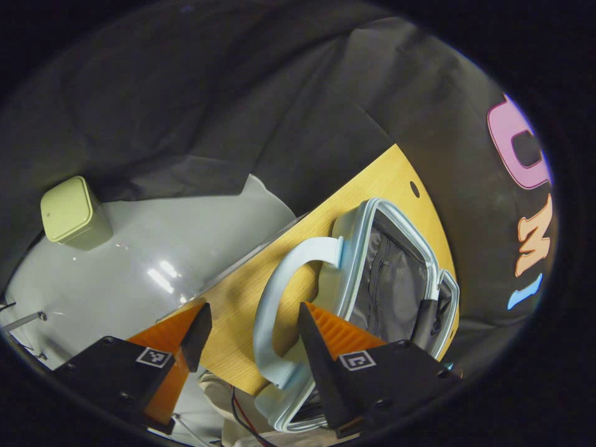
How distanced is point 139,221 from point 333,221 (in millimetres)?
786

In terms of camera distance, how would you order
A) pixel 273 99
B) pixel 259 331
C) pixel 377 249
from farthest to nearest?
pixel 273 99 > pixel 377 249 > pixel 259 331

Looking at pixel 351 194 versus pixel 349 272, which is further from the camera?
pixel 351 194

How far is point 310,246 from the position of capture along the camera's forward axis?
13.1cm

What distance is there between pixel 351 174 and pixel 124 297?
1.052m

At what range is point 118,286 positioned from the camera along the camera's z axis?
19.13 inches

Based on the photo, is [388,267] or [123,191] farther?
[123,191]

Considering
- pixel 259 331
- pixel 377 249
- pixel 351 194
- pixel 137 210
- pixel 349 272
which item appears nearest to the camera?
pixel 259 331

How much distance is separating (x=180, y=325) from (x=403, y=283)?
0.822ft

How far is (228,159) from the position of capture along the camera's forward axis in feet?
2.332

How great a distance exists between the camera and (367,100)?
1.616 ft

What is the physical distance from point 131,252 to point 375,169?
0.858 metres

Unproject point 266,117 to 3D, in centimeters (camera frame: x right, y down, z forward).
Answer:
(-8.8, -40.9, 58.2)

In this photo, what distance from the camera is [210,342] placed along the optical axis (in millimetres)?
115

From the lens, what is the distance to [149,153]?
42.4 cm

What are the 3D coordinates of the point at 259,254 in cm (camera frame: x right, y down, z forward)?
(-3.2, 2.9, 16.0)

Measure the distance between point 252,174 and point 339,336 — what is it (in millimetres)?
1035

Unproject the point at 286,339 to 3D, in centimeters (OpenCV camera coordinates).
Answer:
(-0.5, 11.4, 14.5)

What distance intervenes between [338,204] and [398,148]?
1.626ft

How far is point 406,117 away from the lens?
0.465 m

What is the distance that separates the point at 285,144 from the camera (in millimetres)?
778

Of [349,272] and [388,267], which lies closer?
[349,272]

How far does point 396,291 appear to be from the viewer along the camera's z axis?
0.212 m
